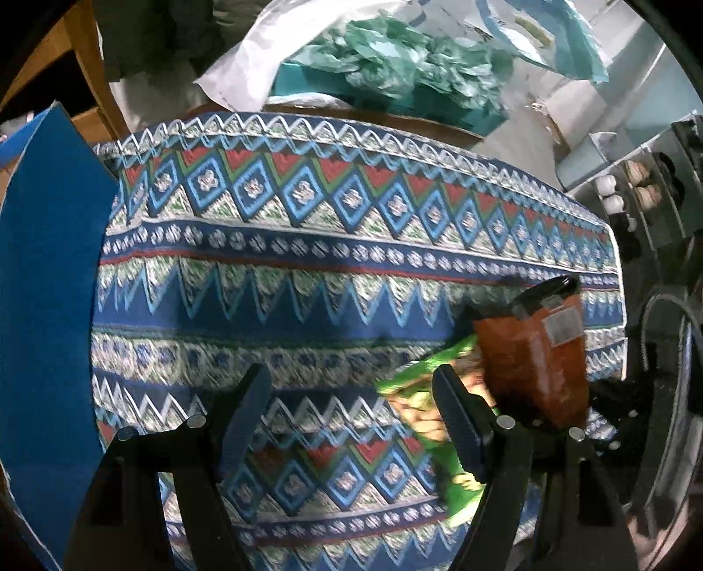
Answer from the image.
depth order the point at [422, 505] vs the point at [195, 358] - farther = point at [422, 505]
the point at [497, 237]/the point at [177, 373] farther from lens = point at [497, 237]
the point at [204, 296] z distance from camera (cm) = 14.8
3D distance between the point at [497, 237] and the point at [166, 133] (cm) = 30.5
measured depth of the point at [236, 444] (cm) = 7.2
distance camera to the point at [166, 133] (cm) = 14.9
